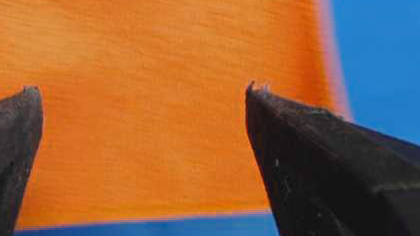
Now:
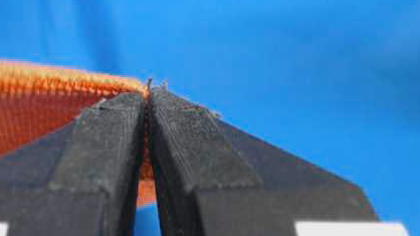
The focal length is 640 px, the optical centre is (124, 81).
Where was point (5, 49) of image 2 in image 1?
out of view
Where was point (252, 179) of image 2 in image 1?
on the gripper
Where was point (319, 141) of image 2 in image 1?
out of view
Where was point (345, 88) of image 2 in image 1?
out of view
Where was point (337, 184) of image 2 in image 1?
on the gripper
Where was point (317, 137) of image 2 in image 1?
out of view
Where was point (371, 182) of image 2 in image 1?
out of view
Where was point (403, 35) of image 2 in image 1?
out of view
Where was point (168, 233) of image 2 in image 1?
on the gripper
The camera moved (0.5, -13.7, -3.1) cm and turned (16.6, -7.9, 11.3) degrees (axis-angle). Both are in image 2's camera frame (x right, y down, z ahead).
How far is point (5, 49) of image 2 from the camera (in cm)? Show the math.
Same point in image 1: out of view, so can't triangulate
Depth ≈ 33.6 cm
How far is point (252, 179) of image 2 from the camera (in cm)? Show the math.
Same point in image 1: it moves with the camera, so can't triangulate
Depth ≈ 9.5 cm
